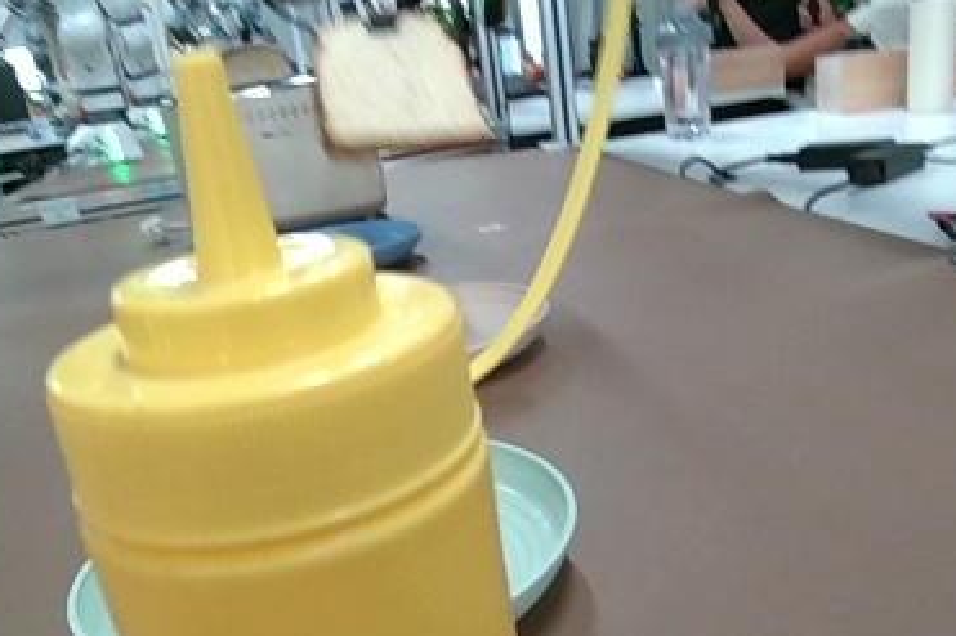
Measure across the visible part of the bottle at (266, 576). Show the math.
Actual size ~ 5.4 cm
Endpoints: (112, 602), (501, 537)
Size in pixels = sqrt((501 - 112)**2 + (602 - 537)**2) = 394 px
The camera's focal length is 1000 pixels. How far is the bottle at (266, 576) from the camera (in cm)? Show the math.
Distance = focal length * actual size / size in pixels = 1000 * 5.4 / 394 = 13.7 cm
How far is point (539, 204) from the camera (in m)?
1.195
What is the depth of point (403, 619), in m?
0.131
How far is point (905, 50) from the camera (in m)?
1.681
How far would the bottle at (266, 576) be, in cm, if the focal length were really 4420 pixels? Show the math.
Distance = focal length * actual size / size in pixels = 4420 * 5.4 / 394 = 60.6 cm
